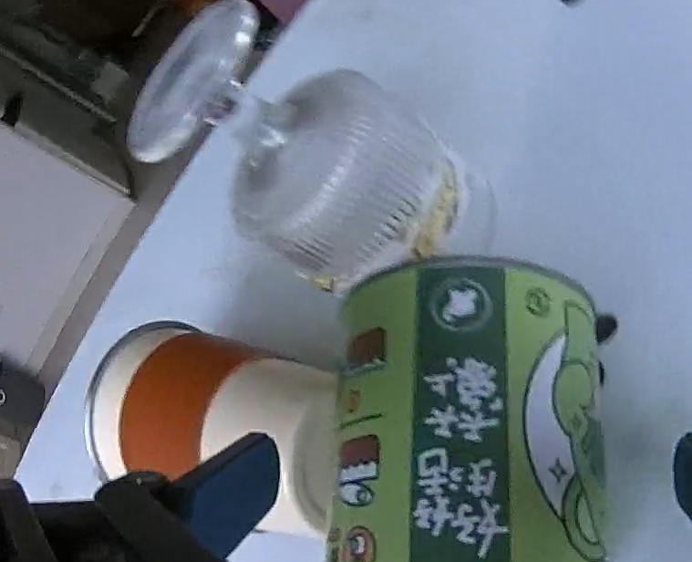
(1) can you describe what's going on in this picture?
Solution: a tilted view shows a pale tabletop with a green container covered in white chinese writing and cartoon drawings, a cream cup with an orange band, and a ribbed clear glass piece with a round foot. dark gripper fingers poke in at the edges, and there's some darker clutter beyond the table on the left.
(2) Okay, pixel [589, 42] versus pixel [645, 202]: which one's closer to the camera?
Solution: Pixel [645, 202].
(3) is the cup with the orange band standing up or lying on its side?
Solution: it looks like it's lying on its side.
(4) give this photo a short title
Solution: containers and glassware on a pale table
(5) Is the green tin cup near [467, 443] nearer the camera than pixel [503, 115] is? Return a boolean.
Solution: True
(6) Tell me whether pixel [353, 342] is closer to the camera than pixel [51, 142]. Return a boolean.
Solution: True
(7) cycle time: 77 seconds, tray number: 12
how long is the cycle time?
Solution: the cycle time is 77 seconds.
